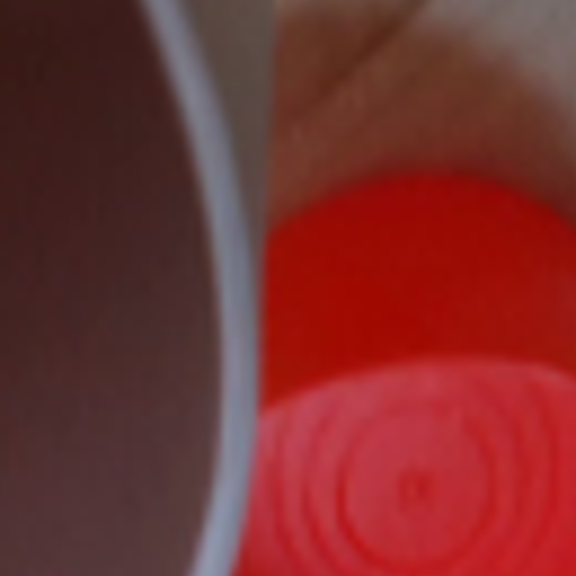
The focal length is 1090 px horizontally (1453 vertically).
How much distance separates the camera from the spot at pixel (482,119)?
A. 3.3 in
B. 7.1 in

B

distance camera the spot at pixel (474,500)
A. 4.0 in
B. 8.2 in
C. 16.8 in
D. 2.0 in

B

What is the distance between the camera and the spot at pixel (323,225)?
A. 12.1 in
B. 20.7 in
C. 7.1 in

C

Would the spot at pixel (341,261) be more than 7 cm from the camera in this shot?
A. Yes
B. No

A

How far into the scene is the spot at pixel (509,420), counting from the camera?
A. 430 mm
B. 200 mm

B

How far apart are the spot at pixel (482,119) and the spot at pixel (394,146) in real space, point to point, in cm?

1.5 cm

